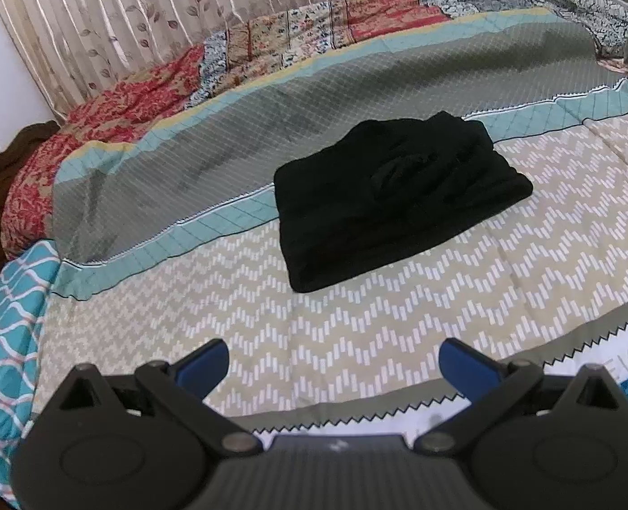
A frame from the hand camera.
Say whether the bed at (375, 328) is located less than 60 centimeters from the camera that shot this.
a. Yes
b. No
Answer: a
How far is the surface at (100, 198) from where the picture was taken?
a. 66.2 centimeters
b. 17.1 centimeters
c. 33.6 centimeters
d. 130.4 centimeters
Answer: a
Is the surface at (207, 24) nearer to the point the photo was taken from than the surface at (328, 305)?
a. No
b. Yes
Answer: a
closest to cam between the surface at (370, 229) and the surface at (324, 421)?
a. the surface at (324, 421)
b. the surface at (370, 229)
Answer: a
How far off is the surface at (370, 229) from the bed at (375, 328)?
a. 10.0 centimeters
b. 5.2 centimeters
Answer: a
